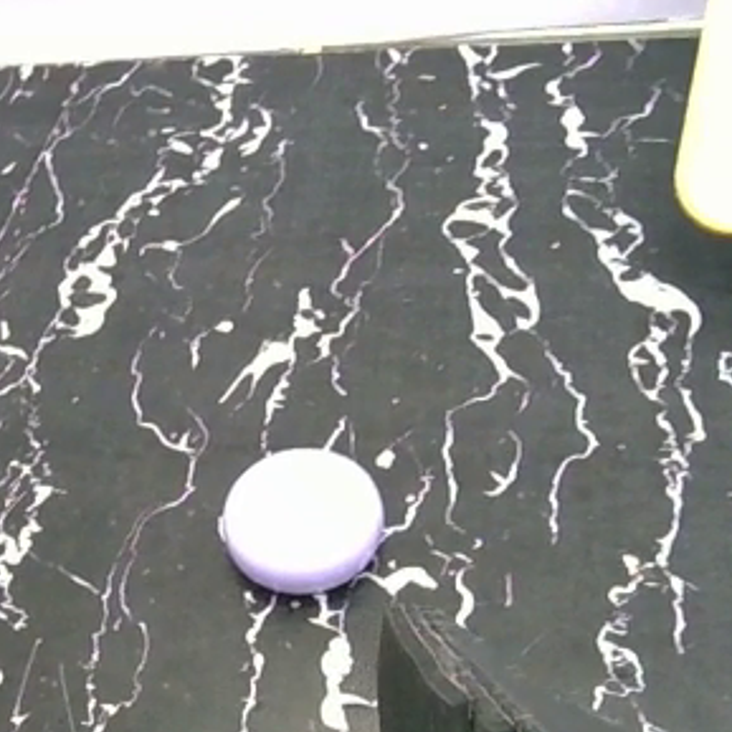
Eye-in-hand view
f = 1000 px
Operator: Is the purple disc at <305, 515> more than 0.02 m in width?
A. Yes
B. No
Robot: A
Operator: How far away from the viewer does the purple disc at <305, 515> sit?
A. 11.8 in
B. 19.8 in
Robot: A
